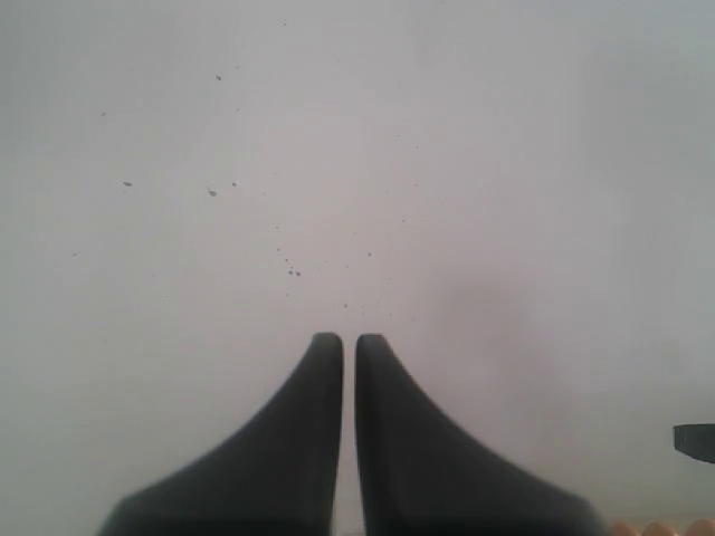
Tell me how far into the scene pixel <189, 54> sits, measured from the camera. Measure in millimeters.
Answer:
About 590 mm
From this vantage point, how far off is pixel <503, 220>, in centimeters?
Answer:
About 63.5 cm
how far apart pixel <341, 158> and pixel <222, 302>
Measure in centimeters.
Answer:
About 20.1 cm
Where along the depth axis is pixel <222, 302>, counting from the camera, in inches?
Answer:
About 22.9 in
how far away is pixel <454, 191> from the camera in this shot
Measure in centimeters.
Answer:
About 62.4 cm
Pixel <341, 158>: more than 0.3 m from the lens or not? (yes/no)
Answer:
Yes
